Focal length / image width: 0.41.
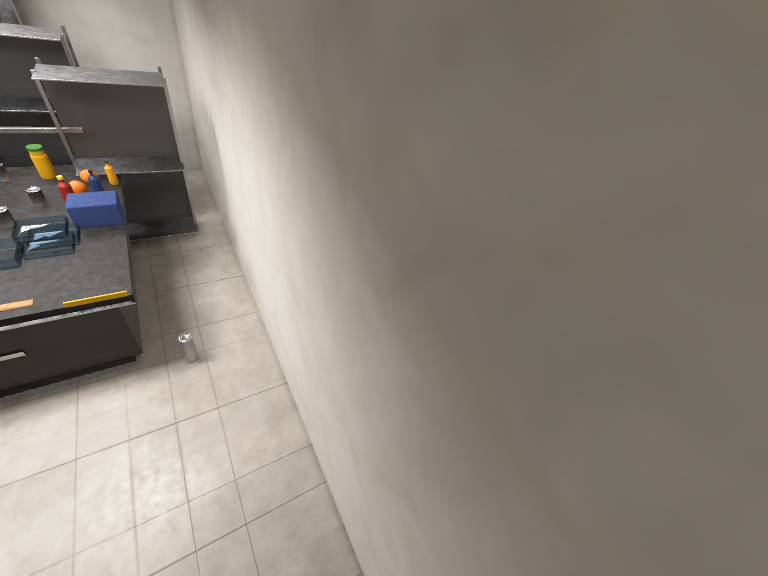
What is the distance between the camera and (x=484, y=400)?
77.0 cm

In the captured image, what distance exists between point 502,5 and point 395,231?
52.0 centimetres

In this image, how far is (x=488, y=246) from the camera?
656mm

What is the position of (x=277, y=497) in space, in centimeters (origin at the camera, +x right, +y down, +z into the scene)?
(-76.0, 149.6, 238.4)

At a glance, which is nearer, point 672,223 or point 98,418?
point 672,223

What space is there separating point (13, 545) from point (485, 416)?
2949 millimetres

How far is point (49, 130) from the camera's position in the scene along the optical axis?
118.35 inches

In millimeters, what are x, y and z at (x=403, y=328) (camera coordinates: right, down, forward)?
(59, 123, 1014)

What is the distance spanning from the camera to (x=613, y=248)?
46.5cm

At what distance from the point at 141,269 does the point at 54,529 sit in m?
2.382

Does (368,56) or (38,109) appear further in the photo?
(38,109)

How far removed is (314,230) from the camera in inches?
58.84

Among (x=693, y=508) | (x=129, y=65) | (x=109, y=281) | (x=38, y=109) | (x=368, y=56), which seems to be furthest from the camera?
(x=129, y=65)

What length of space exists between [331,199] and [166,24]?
180.50 inches

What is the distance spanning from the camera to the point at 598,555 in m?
0.600

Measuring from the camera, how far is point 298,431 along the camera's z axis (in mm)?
2735

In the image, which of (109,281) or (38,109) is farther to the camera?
(38,109)

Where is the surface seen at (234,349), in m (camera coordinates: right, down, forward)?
(-1.411, 0.581, 3.152)

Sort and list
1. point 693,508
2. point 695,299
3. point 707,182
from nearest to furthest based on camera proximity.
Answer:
point 707,182 → point 695,299 → point 693,508

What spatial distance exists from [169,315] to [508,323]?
3.526 meters

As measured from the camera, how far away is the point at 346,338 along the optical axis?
145.7cm

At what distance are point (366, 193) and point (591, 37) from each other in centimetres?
67.2

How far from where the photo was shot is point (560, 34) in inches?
18.16
